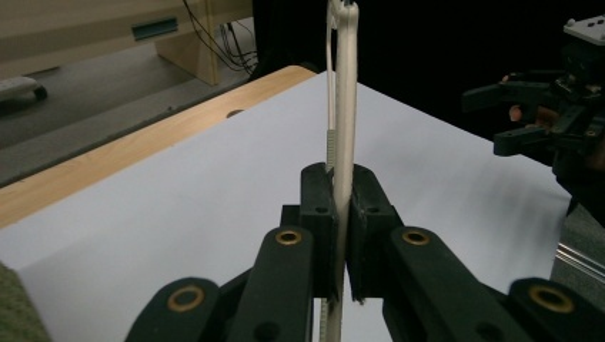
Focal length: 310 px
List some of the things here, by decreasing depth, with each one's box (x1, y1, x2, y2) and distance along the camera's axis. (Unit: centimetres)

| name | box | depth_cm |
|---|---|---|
| wooden desk | [0, 0, 253, 86] | 108.1 |
| wooden desk | [0, 66, 315, 229] | 39.3 |

